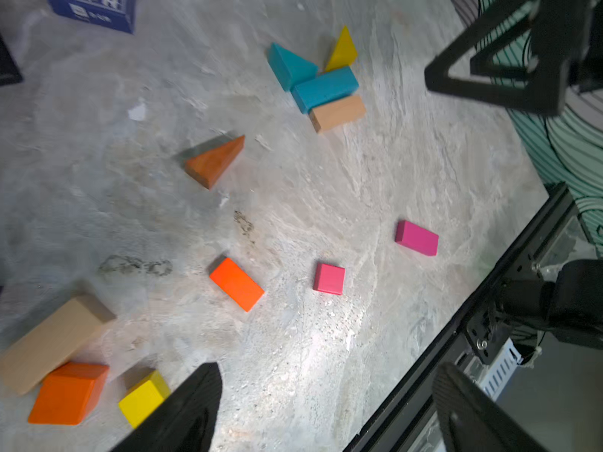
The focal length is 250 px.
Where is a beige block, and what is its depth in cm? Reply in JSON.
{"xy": [44, 349], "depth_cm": 17.8}
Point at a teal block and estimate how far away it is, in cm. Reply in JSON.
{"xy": [293, 69], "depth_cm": 28.6}
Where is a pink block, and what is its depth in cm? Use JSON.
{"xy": [413, 237], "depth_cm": 33.7}
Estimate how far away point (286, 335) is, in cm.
27.1
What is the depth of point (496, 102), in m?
0.154
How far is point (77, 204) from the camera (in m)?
0.218
